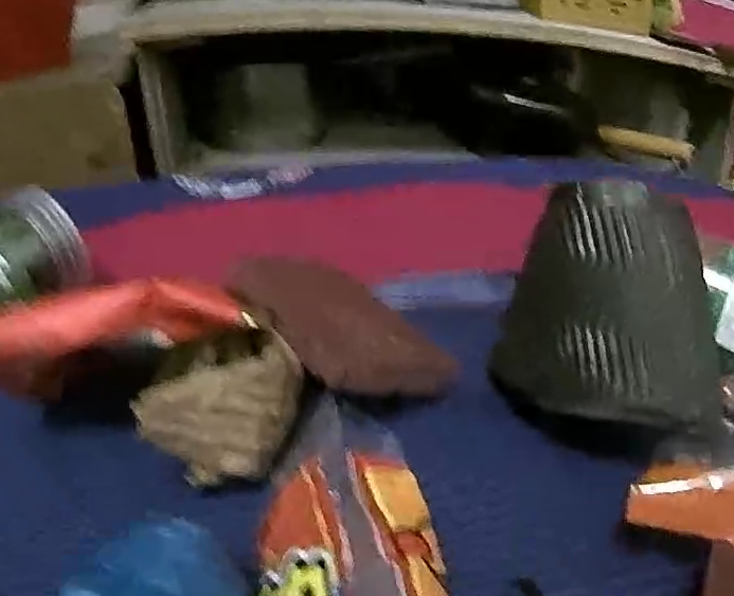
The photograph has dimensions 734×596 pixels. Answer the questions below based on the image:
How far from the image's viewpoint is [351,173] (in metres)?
0.374

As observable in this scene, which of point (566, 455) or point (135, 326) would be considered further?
point (566, 455)

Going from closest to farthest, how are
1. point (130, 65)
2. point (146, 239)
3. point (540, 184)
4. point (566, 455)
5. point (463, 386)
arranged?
point (566, 455) < point (463, 386) < point (146, 239) < point (540, 184) < point (130, 65)

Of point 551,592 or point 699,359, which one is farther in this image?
point 699,359

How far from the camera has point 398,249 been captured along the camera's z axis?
31.5 cm

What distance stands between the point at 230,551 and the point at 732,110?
0.836m

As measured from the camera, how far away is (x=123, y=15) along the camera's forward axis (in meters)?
0.803

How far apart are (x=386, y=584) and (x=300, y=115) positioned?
0.760 m

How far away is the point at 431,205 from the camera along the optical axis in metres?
0.348

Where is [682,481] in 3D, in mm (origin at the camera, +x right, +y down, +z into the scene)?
(93, 48, 169)

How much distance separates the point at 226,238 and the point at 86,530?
174mm

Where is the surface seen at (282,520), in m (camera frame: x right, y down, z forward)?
(-0.020, 0.054, 0.152)

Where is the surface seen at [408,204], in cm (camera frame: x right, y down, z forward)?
(2.3, -5.0, 34.8)

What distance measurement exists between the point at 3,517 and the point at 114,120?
475 millimetres

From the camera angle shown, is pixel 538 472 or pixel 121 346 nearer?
pixel 121 346

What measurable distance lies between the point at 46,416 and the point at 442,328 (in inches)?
6.31

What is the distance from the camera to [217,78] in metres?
0.781

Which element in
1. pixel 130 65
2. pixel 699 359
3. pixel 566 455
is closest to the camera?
pixel 699 359

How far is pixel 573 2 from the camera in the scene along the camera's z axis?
28.01 inches

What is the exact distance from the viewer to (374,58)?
2.717ft

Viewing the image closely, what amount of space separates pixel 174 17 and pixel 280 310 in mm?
570

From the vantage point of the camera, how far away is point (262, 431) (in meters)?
0.188

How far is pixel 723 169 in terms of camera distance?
0.789 m
